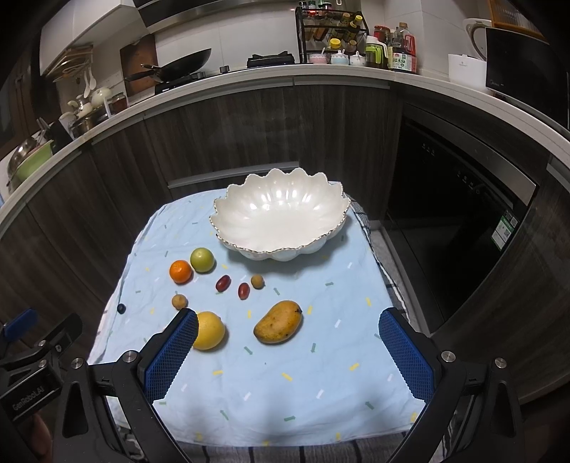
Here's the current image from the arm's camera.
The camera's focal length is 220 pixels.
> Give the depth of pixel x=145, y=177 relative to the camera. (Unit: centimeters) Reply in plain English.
The distance between the lens and pixel x=145, y=177 is 79.8 cm.
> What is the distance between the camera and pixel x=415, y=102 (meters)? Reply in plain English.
From the lens, pixel x=415, y=102 is about 0.517 m away.
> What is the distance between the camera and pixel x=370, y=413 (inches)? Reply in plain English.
From where the picture was taken, pixel x=370, y=413 is about 8.0 in away.
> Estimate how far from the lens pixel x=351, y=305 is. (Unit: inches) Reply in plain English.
Pixel x=351, y=305 appears at a camera distance of 12.9 in.
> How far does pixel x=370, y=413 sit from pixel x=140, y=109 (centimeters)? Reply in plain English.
The direct distance between pixel x=140, y=109 and pixel x=370, y=413 works out to 104.3 cm.
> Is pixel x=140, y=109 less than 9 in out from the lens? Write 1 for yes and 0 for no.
0
